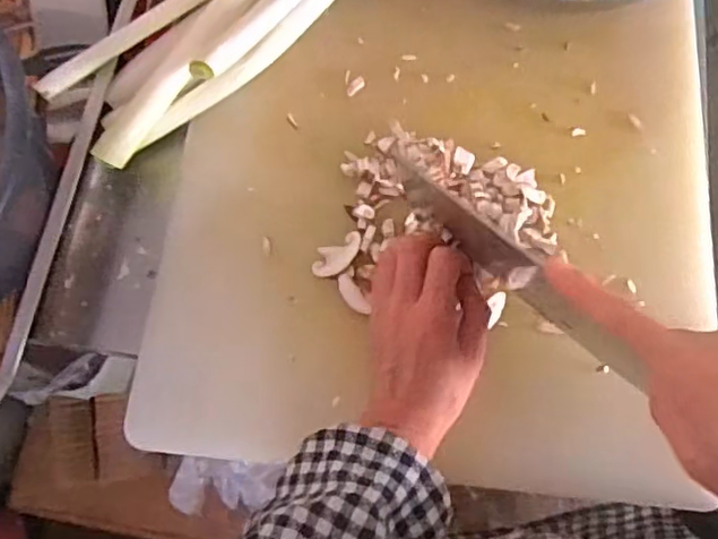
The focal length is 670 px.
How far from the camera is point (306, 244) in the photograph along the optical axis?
522 mm

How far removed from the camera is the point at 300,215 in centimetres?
52.7

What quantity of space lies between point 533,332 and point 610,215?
10.9 cm

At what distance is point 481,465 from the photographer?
0.484 meters

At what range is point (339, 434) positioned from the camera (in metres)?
0.427

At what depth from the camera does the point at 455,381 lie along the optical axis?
1.453 feet

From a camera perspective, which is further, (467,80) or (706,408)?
(467,80)

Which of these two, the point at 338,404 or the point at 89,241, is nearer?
the point at 338,404

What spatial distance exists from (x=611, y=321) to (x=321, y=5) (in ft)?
1.251

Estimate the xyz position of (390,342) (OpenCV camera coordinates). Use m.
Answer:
(0.021, 0.046, 0.450)

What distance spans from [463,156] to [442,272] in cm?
11.7

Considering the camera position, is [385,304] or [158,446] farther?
[158,446]

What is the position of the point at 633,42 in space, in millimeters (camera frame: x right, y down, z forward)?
(231, -191, 535)

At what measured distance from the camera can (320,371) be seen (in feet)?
1.649

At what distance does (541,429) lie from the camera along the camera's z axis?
48.6 cm

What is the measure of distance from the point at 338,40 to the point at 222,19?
3.98 inches

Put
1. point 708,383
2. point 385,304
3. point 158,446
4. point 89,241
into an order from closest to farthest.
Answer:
point 708,383 → point 385,304 → point 158,446 → point 89,241

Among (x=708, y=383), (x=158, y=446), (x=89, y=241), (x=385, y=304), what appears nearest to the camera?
(x=708, y=383)

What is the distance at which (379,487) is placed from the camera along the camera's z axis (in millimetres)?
390

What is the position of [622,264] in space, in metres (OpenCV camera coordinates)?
(0.197, -0.005, 0.495)

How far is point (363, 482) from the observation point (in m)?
0.394

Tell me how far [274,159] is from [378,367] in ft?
0.644

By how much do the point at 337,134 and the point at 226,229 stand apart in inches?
4.62
